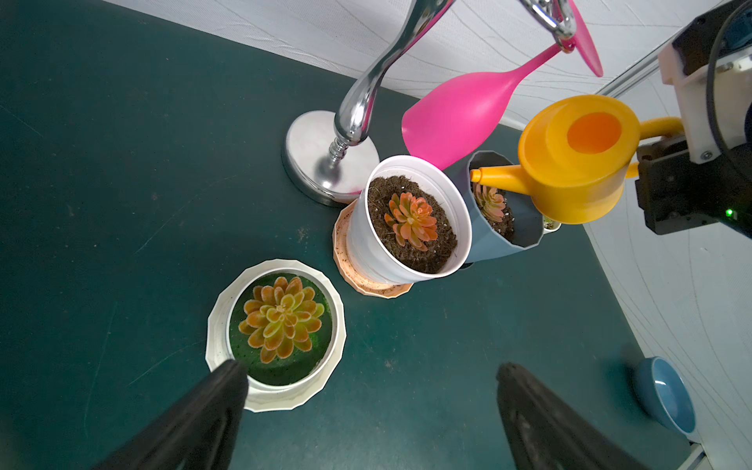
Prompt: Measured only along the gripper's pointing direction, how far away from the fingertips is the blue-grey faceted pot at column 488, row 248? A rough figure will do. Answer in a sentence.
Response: Depth-wise, along the approach, the blue-grey faceted pot at column 488, row 248 lies in front of the fingers by 218 mm.

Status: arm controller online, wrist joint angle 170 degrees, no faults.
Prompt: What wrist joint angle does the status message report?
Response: The reported wrist joint angle is 170 degrees.

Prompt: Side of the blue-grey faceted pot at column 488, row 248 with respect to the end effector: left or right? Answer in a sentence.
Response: To reach the blue-grey faceted pot at column 488, row 248, the hand has to go right.

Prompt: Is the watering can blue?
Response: No, it's yellow.

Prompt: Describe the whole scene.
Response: Three potted succulents sit on a dark green surface, and a robotic device at the upper right holds a yellow watering can over one of them. A shiny metal stand with a bright pink item hanging from it is behind the pots. A small blue bowl lies off to the right, near a white sheet-like backdrop.

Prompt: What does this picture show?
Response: It shows a yellow watering can held over a potted succulent, with two more potted succulents nearby on a dark green surface.

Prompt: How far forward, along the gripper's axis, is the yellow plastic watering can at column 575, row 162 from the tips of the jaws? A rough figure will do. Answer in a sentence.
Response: The remaining forward travel before the fingers are even with the yellow plastic watering can at column 575, row 162 is 180 mm.

